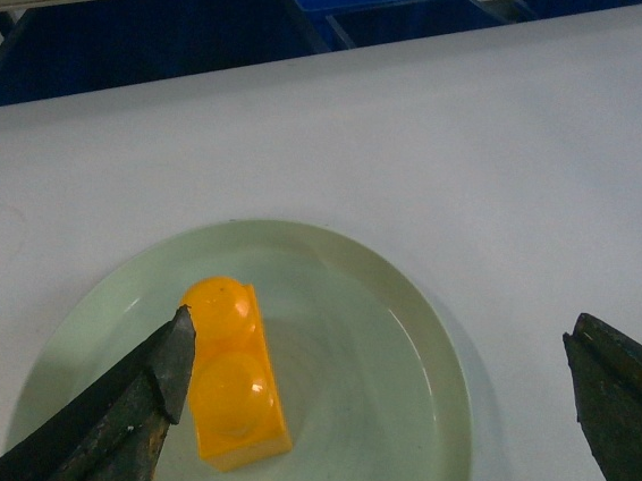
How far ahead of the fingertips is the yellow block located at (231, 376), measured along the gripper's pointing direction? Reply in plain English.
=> Moving straight along its axis, the tool tip reaches the level of the yellow block located at (231, 376) after 3.4 cm.
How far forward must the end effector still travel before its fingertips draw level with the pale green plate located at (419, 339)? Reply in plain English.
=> Measured along the approach axis, the fingertips are short of the pale green plate located at (419, 339) by 8.3 cm.
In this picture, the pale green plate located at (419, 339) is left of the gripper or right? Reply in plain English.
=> With respect to the fingers, the pale green plate located at (419, 339) is located on the right.
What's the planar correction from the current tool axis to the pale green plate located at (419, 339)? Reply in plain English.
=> To line the gripper up with the pale green plate located at (419, 339) in its own frame, it should move 2.9 cm to the right and 8.0 cm down.
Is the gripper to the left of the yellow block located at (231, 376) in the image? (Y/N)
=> N
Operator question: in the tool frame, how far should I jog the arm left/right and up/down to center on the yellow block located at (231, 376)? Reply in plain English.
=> The in-plane displacement from the gripper axis to the yellow block located at (231, 376) amounts to 4.4 cm to the left and 4.9 cm down.
